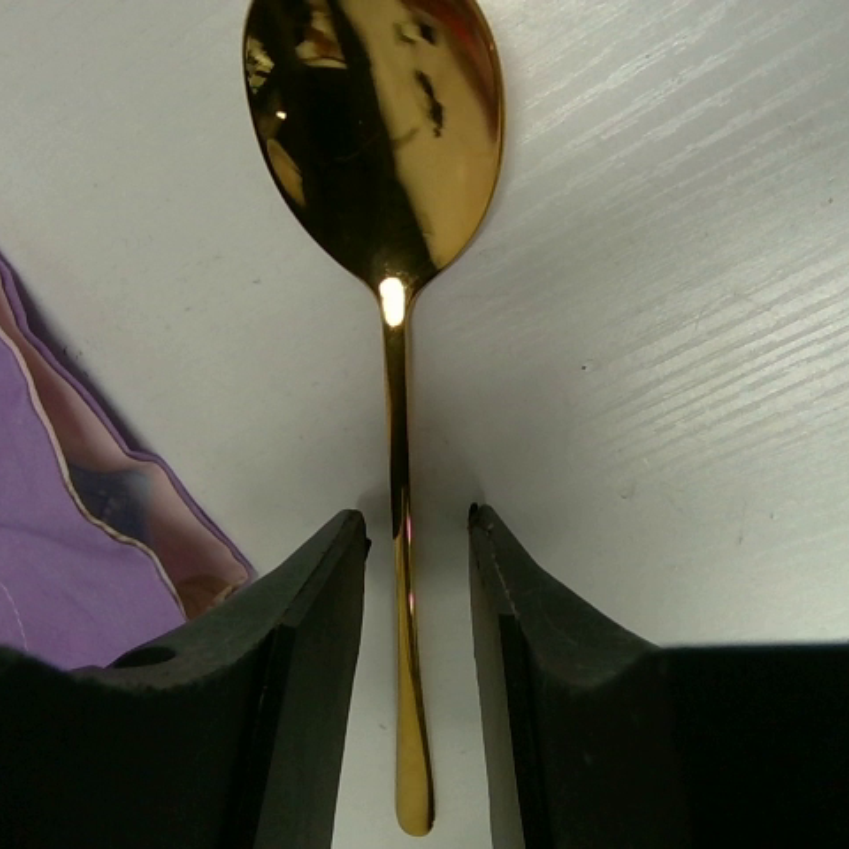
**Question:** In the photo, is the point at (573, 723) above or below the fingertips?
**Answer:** Below.

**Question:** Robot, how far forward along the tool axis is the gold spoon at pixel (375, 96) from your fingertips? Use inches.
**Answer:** 1.3 in.

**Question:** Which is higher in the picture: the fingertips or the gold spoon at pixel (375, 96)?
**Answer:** The gold spoon at pixel (375, 96).

